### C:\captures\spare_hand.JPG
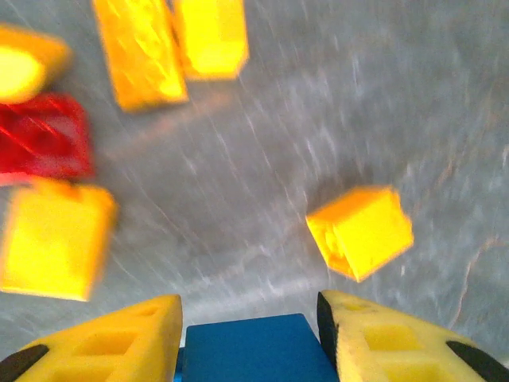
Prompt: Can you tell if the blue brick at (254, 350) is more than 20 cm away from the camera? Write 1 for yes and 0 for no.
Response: 0

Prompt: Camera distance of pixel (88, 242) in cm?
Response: 12.3 cm

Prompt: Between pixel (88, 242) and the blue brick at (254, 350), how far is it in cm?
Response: 7.6 cm

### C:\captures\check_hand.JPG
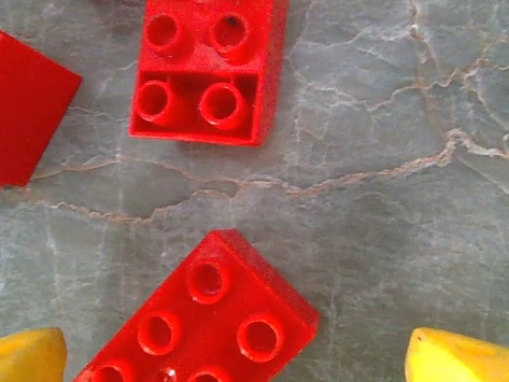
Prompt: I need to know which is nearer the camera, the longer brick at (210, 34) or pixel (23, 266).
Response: The longer brick at (210, 34)

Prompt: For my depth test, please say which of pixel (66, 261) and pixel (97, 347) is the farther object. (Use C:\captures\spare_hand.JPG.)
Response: Pixel (66, 261)

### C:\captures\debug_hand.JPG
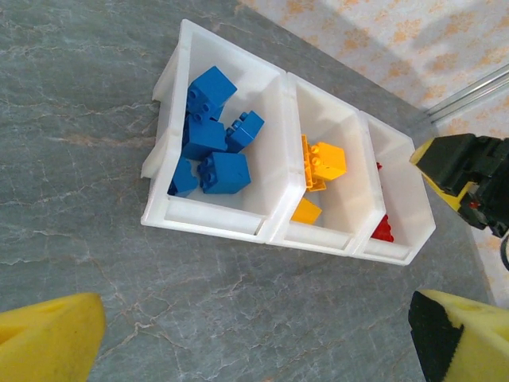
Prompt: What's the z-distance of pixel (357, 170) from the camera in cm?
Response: 37.1 cm

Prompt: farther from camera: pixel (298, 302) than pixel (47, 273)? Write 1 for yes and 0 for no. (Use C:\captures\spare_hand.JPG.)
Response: 1

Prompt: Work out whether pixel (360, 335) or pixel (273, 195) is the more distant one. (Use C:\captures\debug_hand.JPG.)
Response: Pixel (360, 335)

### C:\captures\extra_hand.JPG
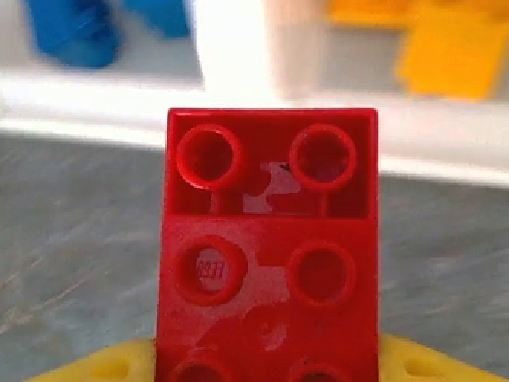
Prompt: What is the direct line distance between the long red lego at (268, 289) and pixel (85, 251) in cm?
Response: 18.1 cm

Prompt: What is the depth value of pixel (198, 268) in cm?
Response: 8.7 cm

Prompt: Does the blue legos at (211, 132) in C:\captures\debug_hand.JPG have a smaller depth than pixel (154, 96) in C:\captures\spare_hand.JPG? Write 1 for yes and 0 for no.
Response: 0

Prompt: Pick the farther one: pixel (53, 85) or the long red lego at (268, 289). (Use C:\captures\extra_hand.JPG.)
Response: Pixel (53, 85)

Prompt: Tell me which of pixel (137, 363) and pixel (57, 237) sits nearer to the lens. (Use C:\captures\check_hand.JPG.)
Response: Pixel (137, 363)

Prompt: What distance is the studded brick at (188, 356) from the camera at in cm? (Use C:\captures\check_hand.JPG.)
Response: 9.1 cm

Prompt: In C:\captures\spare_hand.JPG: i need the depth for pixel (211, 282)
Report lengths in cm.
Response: 16.8 cm

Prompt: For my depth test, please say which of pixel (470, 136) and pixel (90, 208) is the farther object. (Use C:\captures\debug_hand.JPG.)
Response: Pixel (470, 136)

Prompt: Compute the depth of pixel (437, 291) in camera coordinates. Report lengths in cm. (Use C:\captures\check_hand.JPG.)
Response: 10.0 cm

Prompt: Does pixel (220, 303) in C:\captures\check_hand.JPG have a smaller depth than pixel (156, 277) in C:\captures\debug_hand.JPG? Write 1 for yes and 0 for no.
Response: 1

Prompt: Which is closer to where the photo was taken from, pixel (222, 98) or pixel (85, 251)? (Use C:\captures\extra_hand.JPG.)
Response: Pixel (222, 98)

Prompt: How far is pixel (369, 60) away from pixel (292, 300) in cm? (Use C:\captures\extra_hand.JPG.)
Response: 15.4 cm

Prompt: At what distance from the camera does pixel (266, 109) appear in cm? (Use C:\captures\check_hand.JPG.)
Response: 10.0 cm

